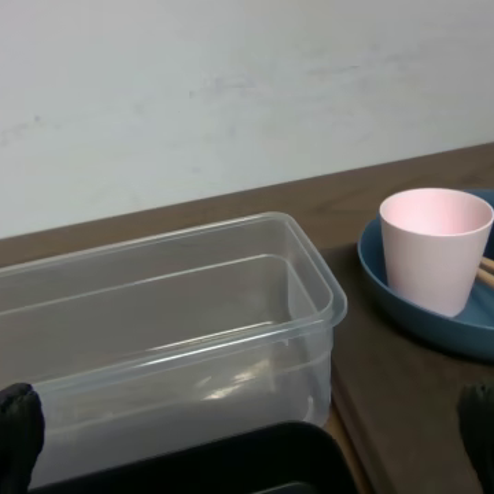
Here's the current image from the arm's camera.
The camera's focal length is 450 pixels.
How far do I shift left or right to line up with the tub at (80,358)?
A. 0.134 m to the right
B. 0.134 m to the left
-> B
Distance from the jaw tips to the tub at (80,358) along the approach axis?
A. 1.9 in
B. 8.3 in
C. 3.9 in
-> B
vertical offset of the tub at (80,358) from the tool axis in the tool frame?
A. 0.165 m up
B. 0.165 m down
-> B
